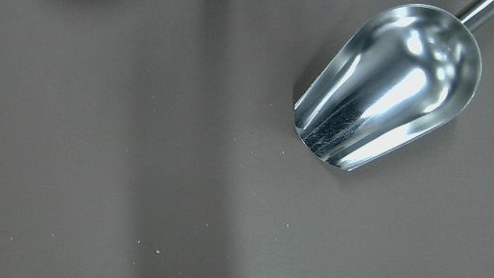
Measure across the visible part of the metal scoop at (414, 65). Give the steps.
Physical size: about 9.7 cm
Edges: (387, 11), (443, 124)
Size in the image = sqrt((443 - 387)^2 + (124 - 11)^2) = 126 px
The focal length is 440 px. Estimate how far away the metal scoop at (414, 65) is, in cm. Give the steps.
Distance = focal length * physical size / size in the image = 440 * 9.7 / 126 = 33.9 cm
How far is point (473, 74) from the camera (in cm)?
32.9
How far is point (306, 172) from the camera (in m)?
0.38
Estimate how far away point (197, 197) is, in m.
0.39
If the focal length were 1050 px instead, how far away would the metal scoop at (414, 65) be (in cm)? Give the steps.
Distance = focal length * physical size / size in the image = 1050 * 9.7 / 126 = 80.8 cm
